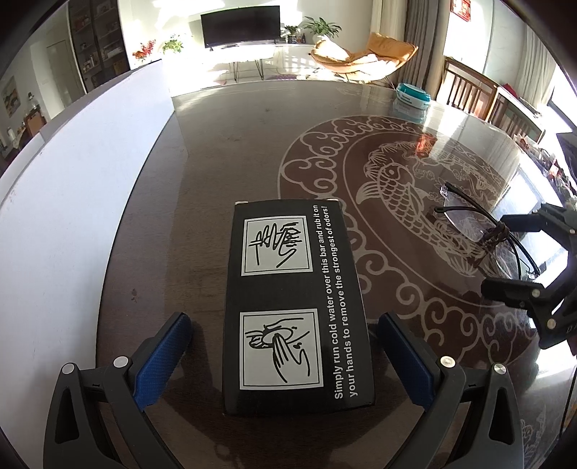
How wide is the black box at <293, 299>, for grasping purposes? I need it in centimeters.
5.9 centimeters
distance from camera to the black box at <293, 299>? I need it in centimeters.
9.1 centimeters
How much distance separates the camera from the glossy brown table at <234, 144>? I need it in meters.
0.201 meters
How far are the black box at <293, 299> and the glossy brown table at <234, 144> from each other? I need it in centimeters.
17.4 centimeters
